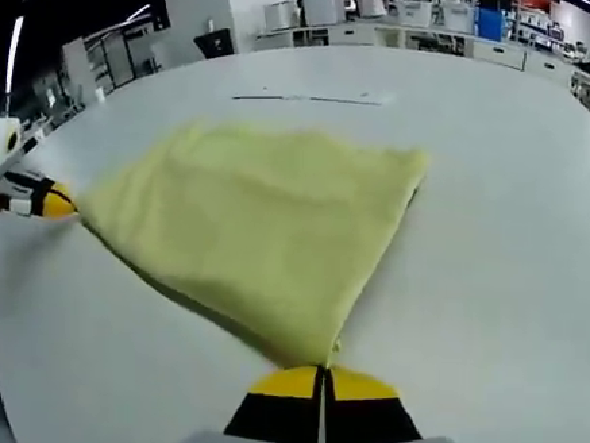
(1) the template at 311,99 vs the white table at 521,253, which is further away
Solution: template
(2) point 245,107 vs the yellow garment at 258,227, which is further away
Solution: point 245,107
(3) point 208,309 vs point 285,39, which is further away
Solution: point 285,39
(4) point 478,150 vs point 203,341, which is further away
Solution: point 478,150
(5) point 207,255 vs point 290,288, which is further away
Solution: point 207,255
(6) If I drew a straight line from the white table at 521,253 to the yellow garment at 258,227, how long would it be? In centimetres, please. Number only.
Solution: 18.8
